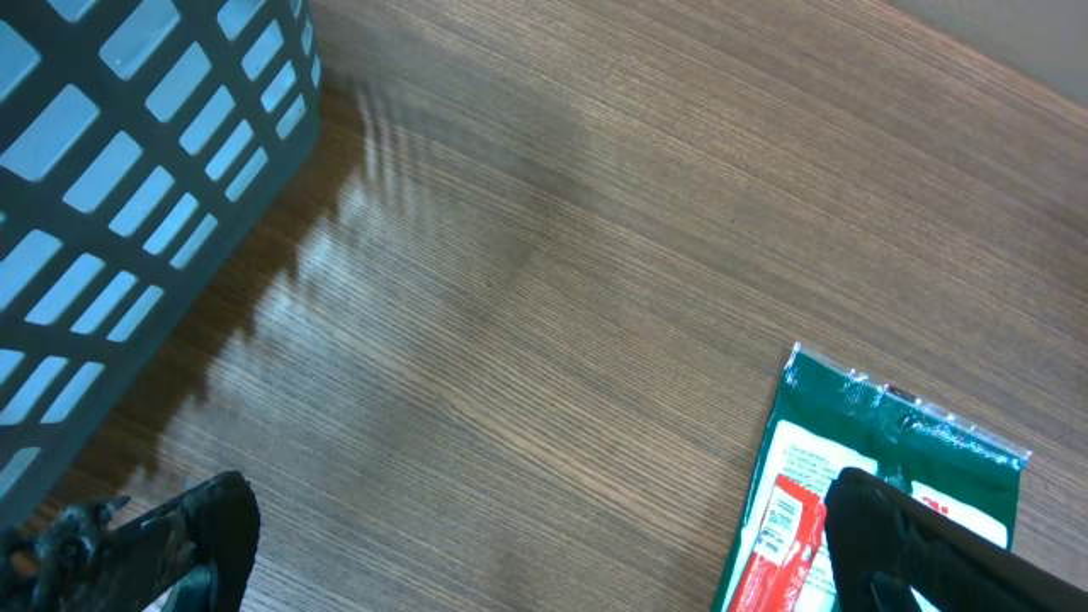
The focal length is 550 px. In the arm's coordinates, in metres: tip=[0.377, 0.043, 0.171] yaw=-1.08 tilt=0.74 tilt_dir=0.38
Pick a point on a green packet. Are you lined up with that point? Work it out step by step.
Green packet: pixel (847, 422)
Spot straight below the gripper: (502, 479)
Gap right in the picture ~ 0.184 m
Gap up in the picture ~ 0.030 m
Picture right, in the arm's axes = (cos(yaw), sin(yaw)) = (cos(-1.08), sin(-1.08)) = (0.471, -0.882)
Picture up, in the arm's axes = (-sin(yaw), cos(yaw)) = (0.882, 0.471)
Move = gap right * picture right + gap up * picture up = 0.184 * (0.471, -0.882) + 0.030 * (0.882, 0.471) = (0.113, -0.148) m
Target = tip + move = (0.377, 0.043) + (0.113, -0.148) = (0.490, -0.105) m
Length of the move = sqrt(0.113**2 + (-0.148)**2) = 0.186 m
Lined up (within 0.02 m)? 0.186 >= 0.02, so no
